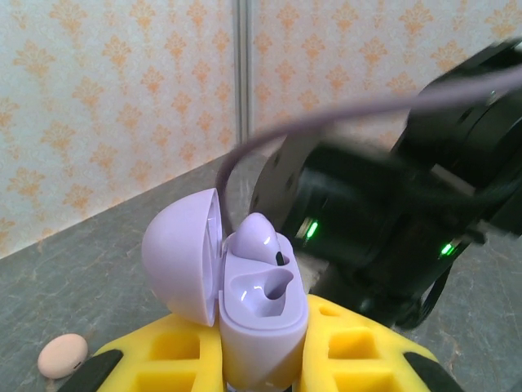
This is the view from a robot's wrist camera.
Prompt: Before I do anything, I need to know how wide the lilac earbud at (258, 237) is.
Response: 0.5 in

Prompt: Depth reading at the pink puck at (63, 355)?
Response: 14.1 in

Prompt: From the camera, how far is the lilac earbud at (258, 237)?
Response: 3.5 in

